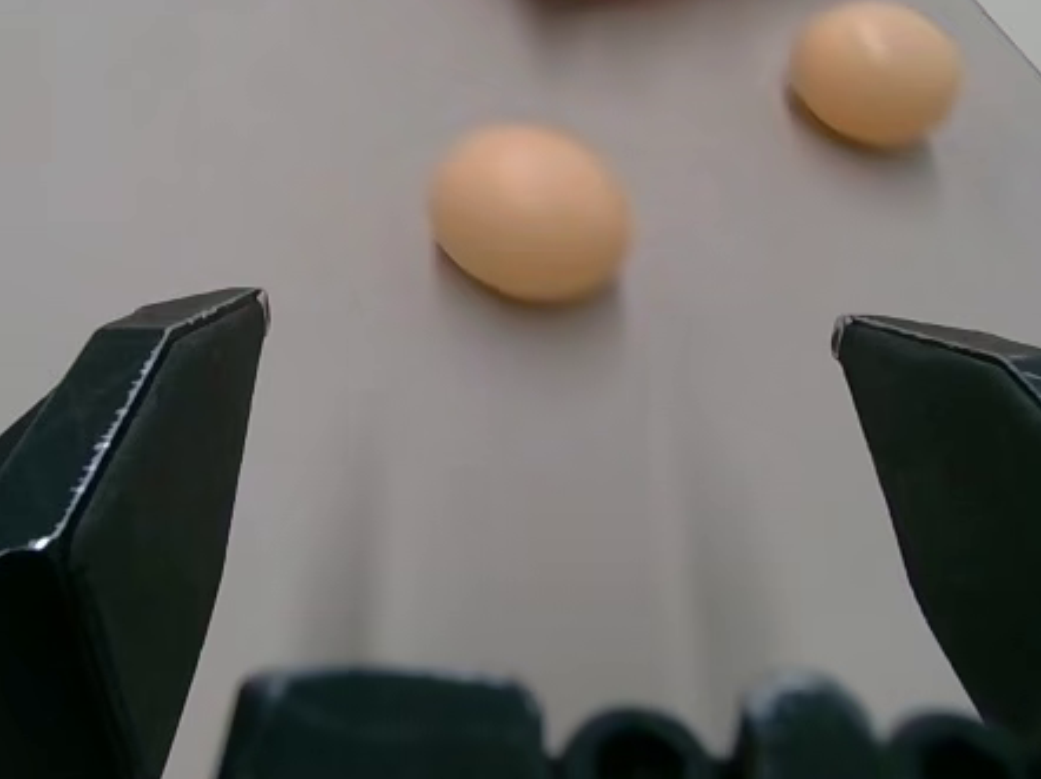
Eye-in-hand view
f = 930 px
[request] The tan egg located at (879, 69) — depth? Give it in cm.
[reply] I'd say 25.6 cm.
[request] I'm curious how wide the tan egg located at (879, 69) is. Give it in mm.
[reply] Close to 46 mm.
